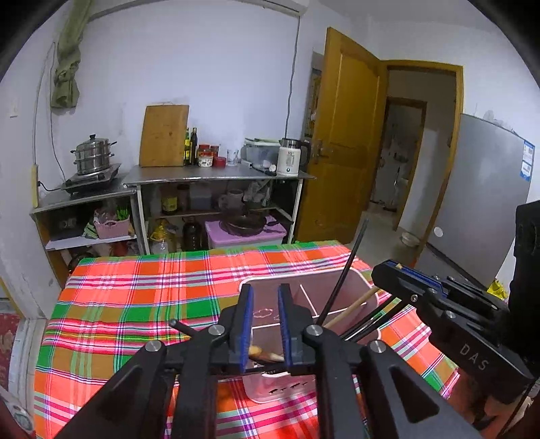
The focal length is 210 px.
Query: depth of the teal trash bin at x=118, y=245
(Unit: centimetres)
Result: I can't see the teal trash bin here.
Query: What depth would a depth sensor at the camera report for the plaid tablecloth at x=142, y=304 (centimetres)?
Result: about 31.3 cm
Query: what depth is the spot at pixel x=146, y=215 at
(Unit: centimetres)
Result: about 122.6 cm
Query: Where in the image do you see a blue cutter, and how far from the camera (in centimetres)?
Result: I'd need a view that shows the blue cutter, and this one doesn't.
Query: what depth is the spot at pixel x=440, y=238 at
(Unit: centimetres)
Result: about 82.6 cm
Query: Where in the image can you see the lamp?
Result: I don't see any lamp in this image.
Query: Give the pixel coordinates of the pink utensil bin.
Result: x=319, y=288
